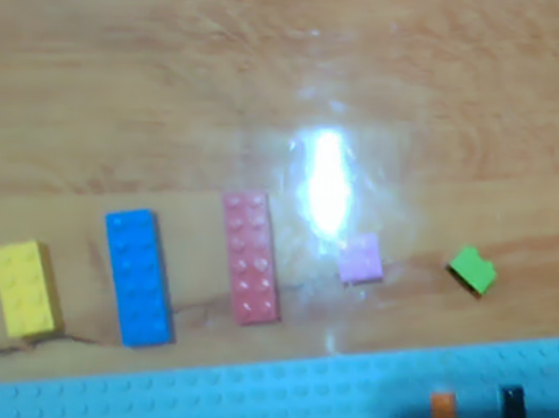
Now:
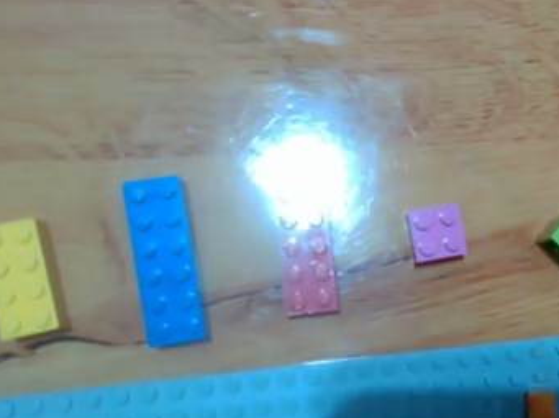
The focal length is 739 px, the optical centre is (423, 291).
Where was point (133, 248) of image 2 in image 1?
[112, 266]
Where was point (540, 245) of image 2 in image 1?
[447, 269]
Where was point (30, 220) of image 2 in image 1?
[33, 242]
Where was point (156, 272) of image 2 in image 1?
[130, 286]
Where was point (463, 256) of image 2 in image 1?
[381, 277]
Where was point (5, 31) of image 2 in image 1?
[17, 92]
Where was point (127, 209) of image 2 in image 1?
[108, 235]
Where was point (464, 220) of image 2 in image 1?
[380, 248]
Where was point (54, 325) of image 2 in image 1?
[50, 326]
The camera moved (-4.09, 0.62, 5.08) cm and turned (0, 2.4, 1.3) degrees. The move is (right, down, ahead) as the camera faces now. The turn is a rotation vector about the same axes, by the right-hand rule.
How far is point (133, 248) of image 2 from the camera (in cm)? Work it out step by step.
Same point in image 1: (112, 266)
Lens distortion: small
With the camera's turn undone = (112, 266) rotated by (0, -2.4, -1.3) degrees = (74, 273)
Parallax in x = 74 - 133 = -59 px
Pixels from centre = 74 - 423 = -349 px
Depth = (focal length * move right - pixels from centre * move ahead) / parallax = (739 * (-4.09) - (-349) * 5.08) / (-59) = (-3022.51 - (-1772.92)) / (-59) = -1249.59 / (-59) = 21.2 cm
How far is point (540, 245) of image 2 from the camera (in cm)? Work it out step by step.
Same point in image 1: (447, 269)
Lens distortion: small
With the camera's turn undone = (447, 269) rotated by (0, -2.4, -1.3) degrees = (416, 269)
Parallax in x = 416 - 540 = -124 px
Pixels from centre = 416 - 423 = -7 px
Depth = (focal length * move right - pixels from centre * move ahead) / parallax = (739 * (-4.09) - (-7) * 5.08) / (-124) = (-3022.51 - (-35.56)) / (-124) = -2986.95 / (-124) = 24.1 cm
